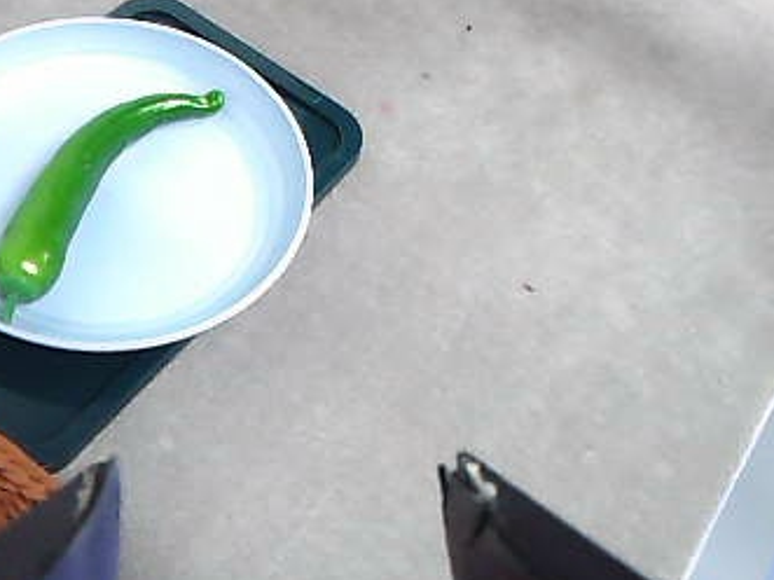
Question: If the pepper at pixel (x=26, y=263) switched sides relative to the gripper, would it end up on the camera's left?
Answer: no

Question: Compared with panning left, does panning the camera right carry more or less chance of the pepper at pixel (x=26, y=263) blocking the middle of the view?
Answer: less

